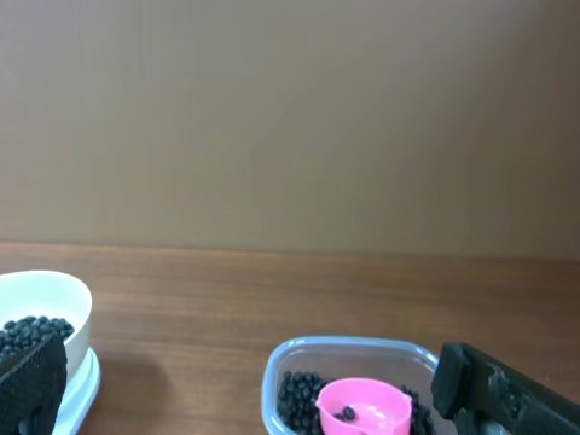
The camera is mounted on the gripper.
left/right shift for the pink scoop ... Right 107 mm
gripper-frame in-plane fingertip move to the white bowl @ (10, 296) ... Left 271 mm; down 184 mm
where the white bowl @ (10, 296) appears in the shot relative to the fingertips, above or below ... Above
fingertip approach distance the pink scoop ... 171 mm
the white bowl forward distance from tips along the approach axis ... 276 mm
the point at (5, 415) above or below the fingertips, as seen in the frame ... Below
